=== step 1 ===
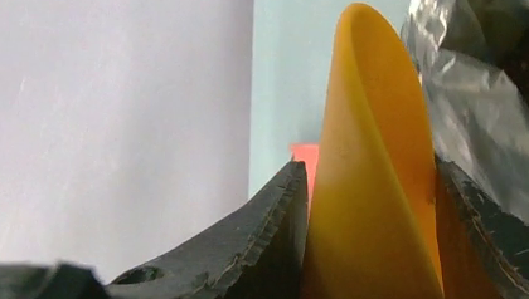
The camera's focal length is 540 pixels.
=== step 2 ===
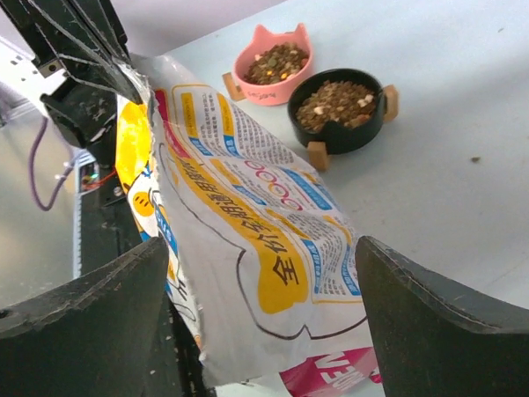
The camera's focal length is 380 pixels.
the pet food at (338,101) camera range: 51.1 cm
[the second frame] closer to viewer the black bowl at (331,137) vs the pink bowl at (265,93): the black bowl
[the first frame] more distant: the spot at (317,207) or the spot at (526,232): the spot at (317,207)
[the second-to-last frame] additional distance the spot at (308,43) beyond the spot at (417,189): 68.9 cm
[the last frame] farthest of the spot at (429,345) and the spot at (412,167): the spot at (412,167)
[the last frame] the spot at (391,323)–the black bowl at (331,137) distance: 39.3 cm
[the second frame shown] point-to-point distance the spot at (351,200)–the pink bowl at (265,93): 21.5 cm
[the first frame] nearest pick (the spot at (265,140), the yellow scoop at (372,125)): the yellow scoop at (372,125)
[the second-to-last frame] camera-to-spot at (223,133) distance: 97.0 cm
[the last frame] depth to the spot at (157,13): 76.7 cm
